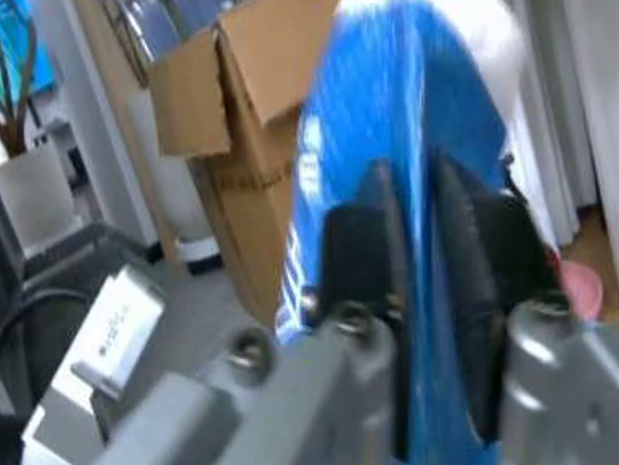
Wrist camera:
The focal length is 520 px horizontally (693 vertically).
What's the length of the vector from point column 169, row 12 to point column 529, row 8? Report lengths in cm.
Looks like 104.4 centimeters.
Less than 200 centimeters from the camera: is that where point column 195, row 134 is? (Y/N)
Y
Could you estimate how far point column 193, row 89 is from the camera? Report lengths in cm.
It's 105.1 centimeters away.
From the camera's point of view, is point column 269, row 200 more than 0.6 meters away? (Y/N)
Y
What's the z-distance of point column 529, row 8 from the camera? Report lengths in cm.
It's roughly 90.9 centimeters from the lens.
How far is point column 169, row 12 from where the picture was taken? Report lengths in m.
Around 1.534 meters.
